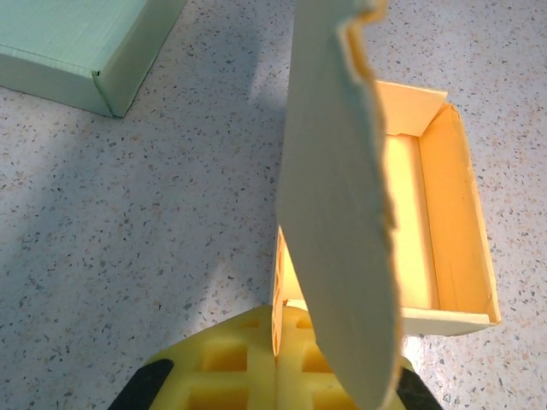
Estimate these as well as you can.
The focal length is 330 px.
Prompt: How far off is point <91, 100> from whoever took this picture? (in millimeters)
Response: 223 millimeters

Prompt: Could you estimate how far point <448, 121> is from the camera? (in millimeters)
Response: 218 millimeters

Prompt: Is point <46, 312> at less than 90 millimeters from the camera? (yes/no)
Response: no

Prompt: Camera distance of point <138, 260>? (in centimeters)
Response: 20.2 centimeters

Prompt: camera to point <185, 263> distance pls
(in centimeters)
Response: 20.4 centimeters

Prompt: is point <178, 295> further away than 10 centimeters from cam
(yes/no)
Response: yes

